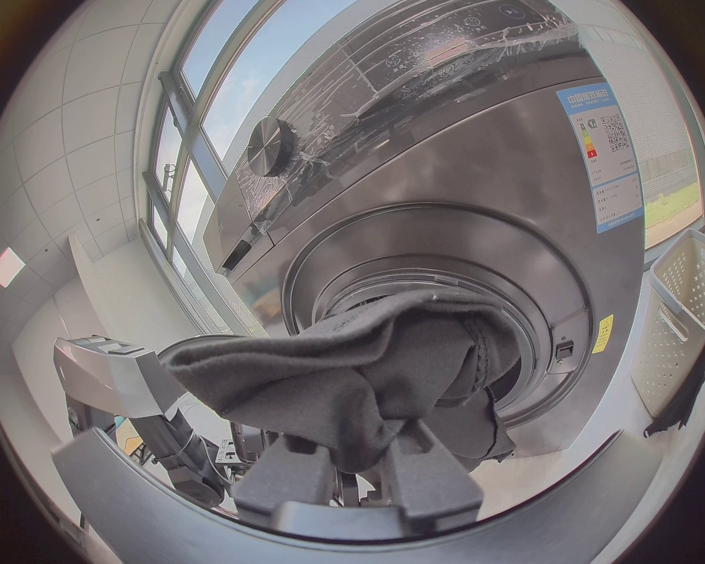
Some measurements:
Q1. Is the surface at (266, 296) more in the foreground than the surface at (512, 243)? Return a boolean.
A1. false

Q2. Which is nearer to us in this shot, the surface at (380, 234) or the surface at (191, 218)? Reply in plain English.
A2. Should be the surface at (380, 234).

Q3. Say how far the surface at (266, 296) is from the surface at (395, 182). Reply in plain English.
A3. Roughly 264 mm.

